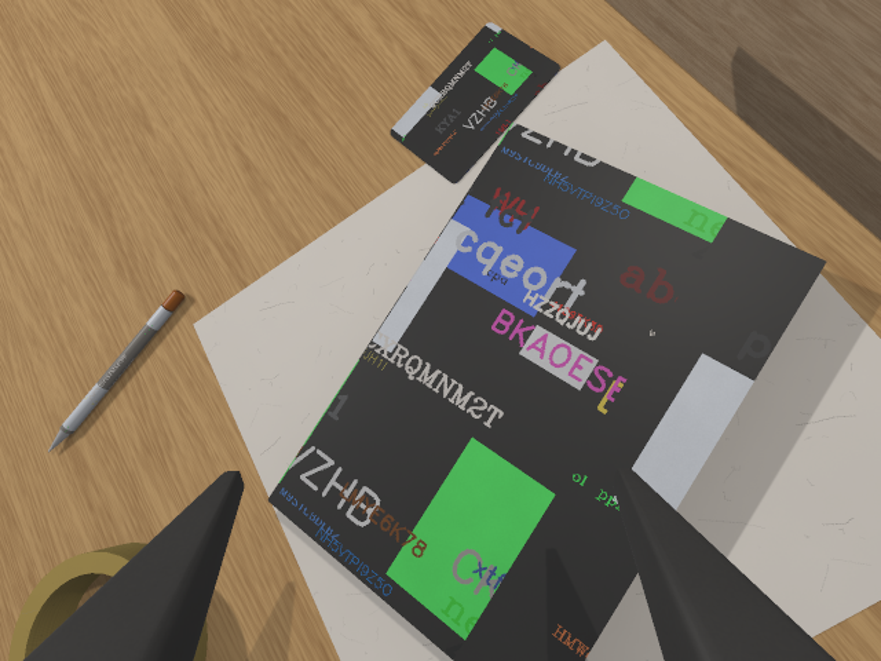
| tool tip to the book along axis | 71 mm |
| range to the pen from gripper tips | 243 mm |
| measured fingertip distance to the card | 222 mm |
| the book left or right of hand | right |
